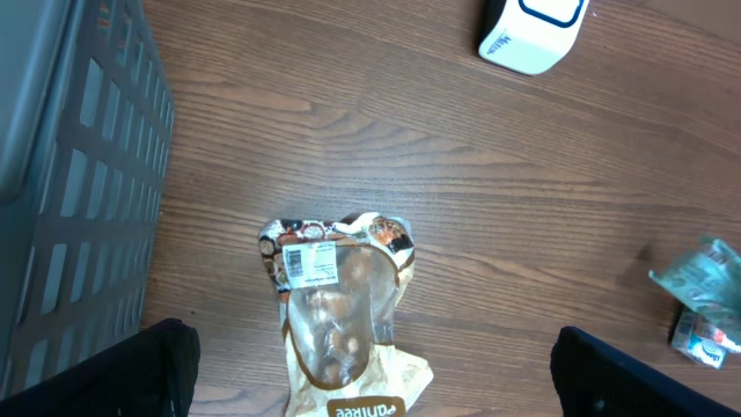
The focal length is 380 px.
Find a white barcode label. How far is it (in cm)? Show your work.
Position in the image: (309, 258)
Endpoints: (285, 267), (336, 262)
Apparent size = √((336 - 285)² + (267 - 262)²) = 51 px
True size ≈ 4.7 cm
Distance = focal length · true size / apparent size = 380 · 4.7 / 51 = 35.0 cm
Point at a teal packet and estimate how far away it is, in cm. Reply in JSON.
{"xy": [701, 278], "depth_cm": 40.5}
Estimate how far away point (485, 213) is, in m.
0.423
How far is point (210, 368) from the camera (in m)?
0.341
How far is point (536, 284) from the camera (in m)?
0.434
